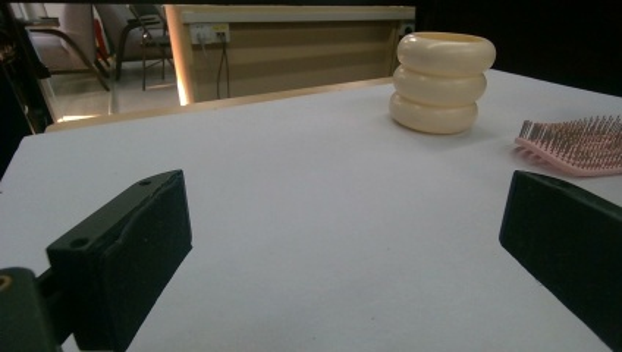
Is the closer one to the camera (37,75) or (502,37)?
(37,75)

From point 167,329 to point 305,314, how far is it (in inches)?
2.62

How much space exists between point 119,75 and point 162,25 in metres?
0.746

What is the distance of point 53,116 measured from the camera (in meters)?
1.221

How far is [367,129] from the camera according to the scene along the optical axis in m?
0.374

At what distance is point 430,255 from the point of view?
19.9 centimetres

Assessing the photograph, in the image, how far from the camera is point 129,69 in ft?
11.420

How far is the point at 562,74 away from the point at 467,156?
1069mm

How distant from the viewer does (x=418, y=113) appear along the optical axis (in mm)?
356

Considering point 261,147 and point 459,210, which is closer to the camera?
point 459,210

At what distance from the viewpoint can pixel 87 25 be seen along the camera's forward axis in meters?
2.929

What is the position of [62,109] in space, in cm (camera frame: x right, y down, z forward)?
(-194.3, -52.3, 246.6)

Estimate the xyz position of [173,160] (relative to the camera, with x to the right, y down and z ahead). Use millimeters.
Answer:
(-129, -15, 299)

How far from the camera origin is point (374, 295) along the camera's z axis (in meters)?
0.172

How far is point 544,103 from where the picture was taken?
1.555 ft

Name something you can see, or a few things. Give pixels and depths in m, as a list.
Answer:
- pink brush (572,145): 0.312 m
- cream holder (442,82): 0.332 m

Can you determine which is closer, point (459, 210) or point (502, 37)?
point (459, 210)

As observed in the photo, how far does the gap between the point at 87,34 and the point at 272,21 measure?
244.6cm
